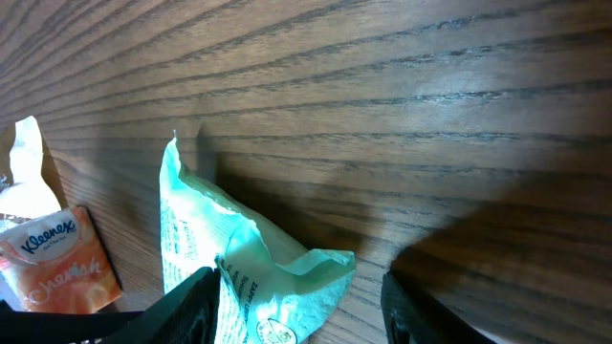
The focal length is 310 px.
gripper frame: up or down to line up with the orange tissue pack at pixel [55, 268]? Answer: The gripper should go down.
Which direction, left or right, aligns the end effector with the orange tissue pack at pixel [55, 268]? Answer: Hmm, left.
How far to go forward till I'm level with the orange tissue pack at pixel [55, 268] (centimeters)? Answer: 8.4 cm ahead.
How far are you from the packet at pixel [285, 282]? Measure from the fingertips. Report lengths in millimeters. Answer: About 10 mm.
